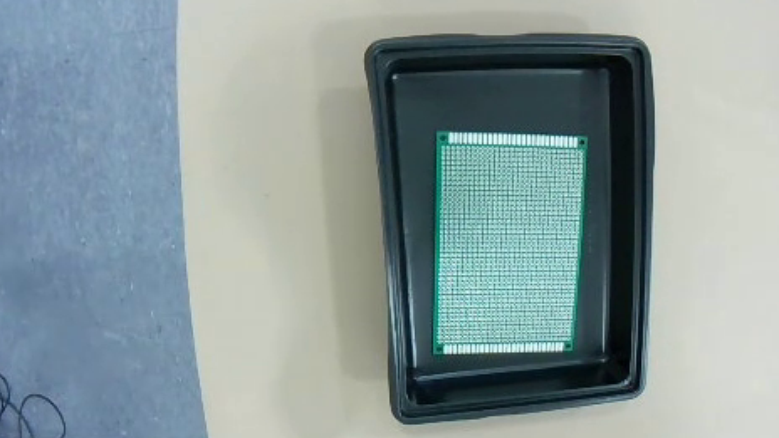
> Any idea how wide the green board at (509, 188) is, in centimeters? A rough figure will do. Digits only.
8
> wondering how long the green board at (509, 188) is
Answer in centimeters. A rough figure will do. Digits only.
12
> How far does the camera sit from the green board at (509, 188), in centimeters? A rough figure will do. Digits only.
31
